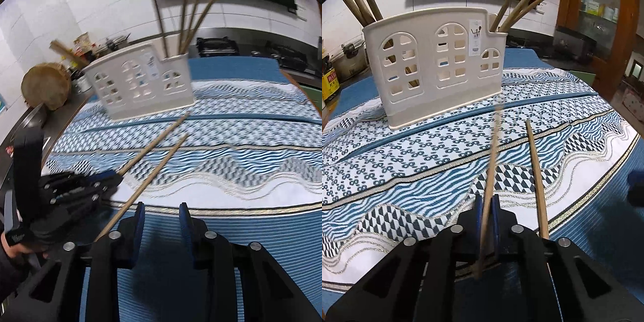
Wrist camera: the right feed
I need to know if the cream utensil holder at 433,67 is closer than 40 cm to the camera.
yes
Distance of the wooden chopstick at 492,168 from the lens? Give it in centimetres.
It's 15.2 cm away.
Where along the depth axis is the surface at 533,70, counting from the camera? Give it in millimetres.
Maybe 351 mm.
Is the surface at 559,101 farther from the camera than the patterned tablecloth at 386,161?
yes
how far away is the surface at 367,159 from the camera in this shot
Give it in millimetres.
About 148 mm.
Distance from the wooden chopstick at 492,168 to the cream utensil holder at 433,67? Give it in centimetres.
Straight line: 13.5 cm.
